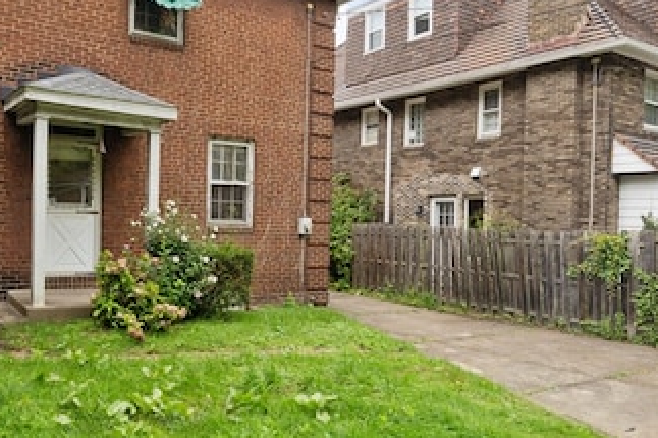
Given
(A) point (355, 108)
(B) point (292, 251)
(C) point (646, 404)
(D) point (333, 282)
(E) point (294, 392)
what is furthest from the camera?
(A) point (355, 108)

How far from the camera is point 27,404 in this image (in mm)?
4031

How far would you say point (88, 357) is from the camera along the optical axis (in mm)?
5514

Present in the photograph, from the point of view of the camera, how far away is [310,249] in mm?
11003

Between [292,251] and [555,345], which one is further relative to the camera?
[292,251]

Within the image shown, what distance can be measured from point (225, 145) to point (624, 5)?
11.1m

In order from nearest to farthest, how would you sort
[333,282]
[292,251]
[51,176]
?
[51,176] < [292,251] < [333,282]

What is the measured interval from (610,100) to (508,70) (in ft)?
7.19

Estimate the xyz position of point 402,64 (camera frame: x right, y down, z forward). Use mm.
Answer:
(1974, -4404, 17414)

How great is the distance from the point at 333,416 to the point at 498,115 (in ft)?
38.8

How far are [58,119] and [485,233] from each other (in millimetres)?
8057

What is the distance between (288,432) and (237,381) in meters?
1.21

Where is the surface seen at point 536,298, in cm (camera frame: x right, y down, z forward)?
(360, 141, 1112)

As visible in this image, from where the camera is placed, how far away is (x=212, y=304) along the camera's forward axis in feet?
26.4

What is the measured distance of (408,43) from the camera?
17526mm

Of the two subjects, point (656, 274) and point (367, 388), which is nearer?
point (367, 388)

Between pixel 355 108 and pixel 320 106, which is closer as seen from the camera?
pixel 320 106

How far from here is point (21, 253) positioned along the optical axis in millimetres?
7874

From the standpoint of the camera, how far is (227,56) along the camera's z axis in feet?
32.7

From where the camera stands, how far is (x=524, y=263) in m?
11.3

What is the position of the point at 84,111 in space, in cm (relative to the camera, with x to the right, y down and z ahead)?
(-323, -142, 748)

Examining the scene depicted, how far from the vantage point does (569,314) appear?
1067 centimetres

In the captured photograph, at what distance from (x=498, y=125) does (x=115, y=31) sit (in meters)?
9.47
